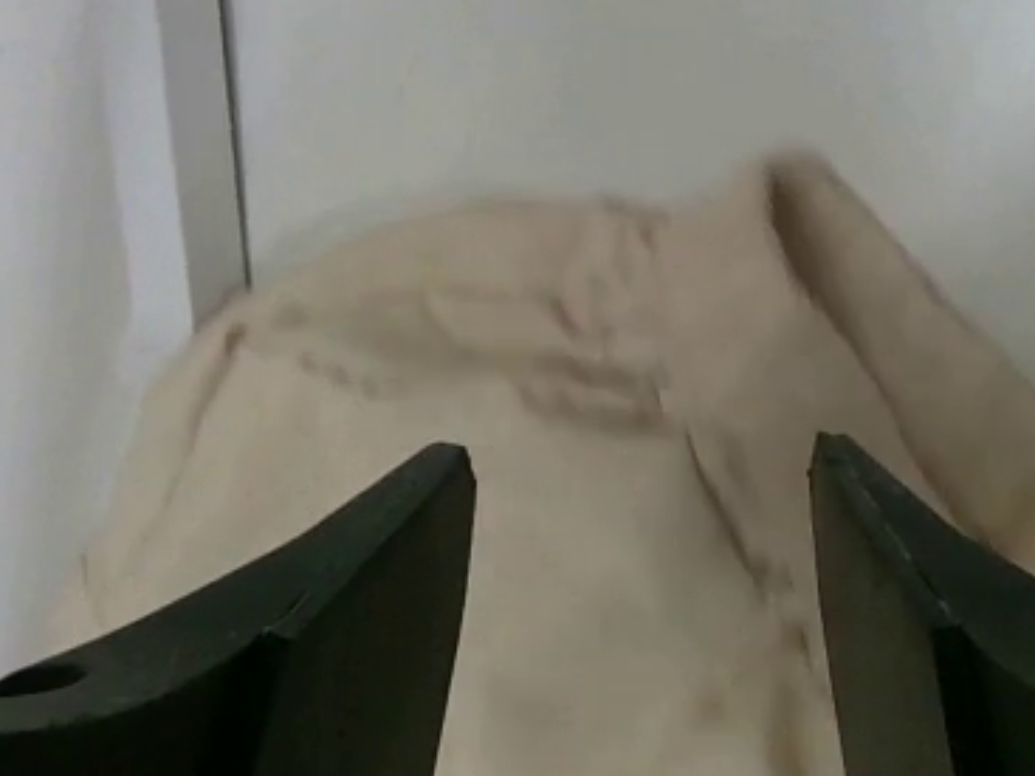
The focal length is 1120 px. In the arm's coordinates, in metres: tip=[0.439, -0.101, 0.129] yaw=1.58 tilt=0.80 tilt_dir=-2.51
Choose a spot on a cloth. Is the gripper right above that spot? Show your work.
Cloth: at (638, 368)
Where the gripper would land: (900, 305)
Error right in the picture: about -0.063 m
Error up in the picture: about -0.022 m
Picture right, in the arm's axes = (cos(yaw), sin(yaw)) = (cos(1.58), sin(1.58)) = (-0.009, 1.000)
Picture up, in the arm's axes = (-sin(yaw), cos(yaw)) = (-1.000, -0.009)
Move = error right * picture right + error up * picture up = -0.063 * (-0.009, 1.000) + (-0.022) * (-1.000, -0.009) = (0.023, -0.063) m
New position = tip + move = (0.439, -0.101) + (0.023, -0.063) = (0.462, -0.164) m
Distance to move = sqrt(0.023^2 + (-0.063)^2) = 0.067 m
Lined up (within 0.02 m)? 0.067 >= 0.02, so no
